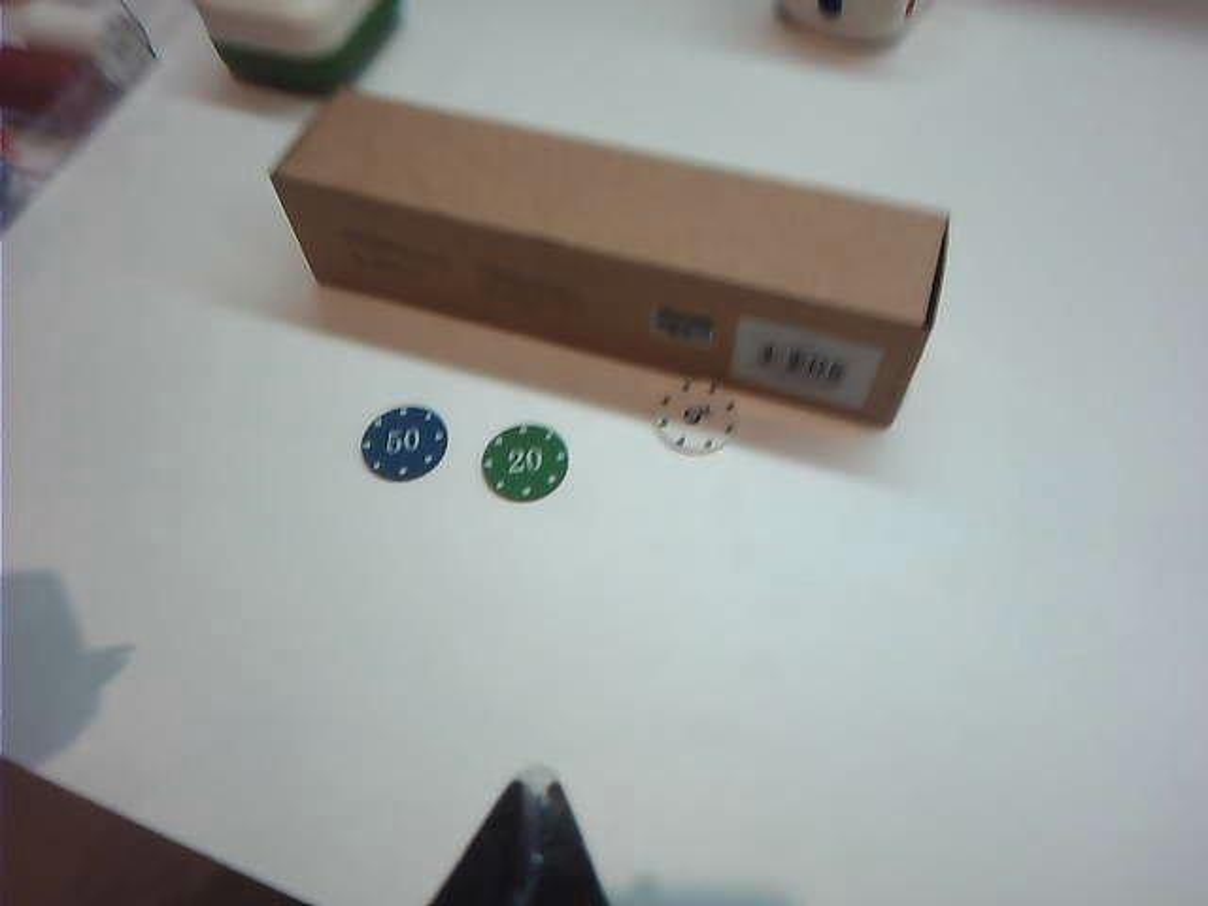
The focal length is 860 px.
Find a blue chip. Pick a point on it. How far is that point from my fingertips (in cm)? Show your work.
Where the fingertips would meet: pixel (534, 784), depth ≈ 9.6 cm
Blue chip: pixel (404, 444), depth ≈ 38.6 cm
Ahead = object depth − fingertip depth = 38.6 − 9.6 = 29.0 cm
Right of the fingertips ≈ -8.6 cm
Down from the fingertips ≈ -4.0 cm
Distance = √(ahead² + right² + down²) = √(29.0² + (-8.6)² + (-4.0)²) = 30.5 cm
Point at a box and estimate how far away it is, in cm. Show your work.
Position in the image: (786, 291)
Edge pixels: (276, 187), (934, 323)
Size in the image = √((934 − 276)² + (323 − 187)²) = 672 px
Real size ≈ 28.9 cm
Depth = focal length × real size / size in the image = 860 × 28.9 / 672 = 37.0 cm
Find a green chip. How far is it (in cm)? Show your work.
Position in the image: (525, 461)
Edge pixels: (482, 463), (569, 463)
Size in the image = 569 − 482 = 87 px
Real size ≈ 3.9 cm
Depth = focal length × real size / size in the image = 860 × 3.9 / 87 = 38.6 cm
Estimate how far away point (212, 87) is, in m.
0.52
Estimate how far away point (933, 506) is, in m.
0.36
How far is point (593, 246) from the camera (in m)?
0.35
